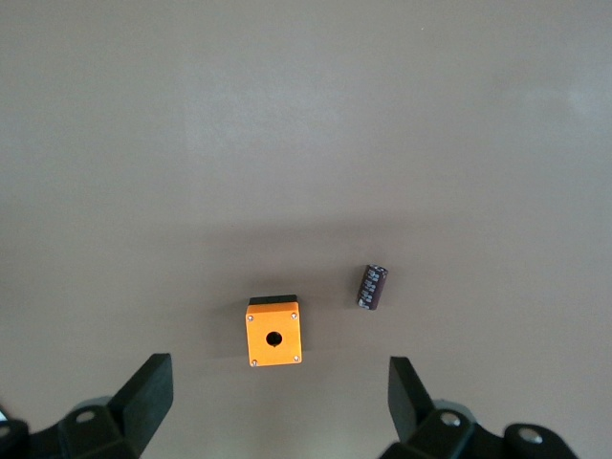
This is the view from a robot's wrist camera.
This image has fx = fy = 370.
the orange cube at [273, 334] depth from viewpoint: 51.6 cm
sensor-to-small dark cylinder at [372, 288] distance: 53.7 cm
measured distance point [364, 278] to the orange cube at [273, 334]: 15.6 cm
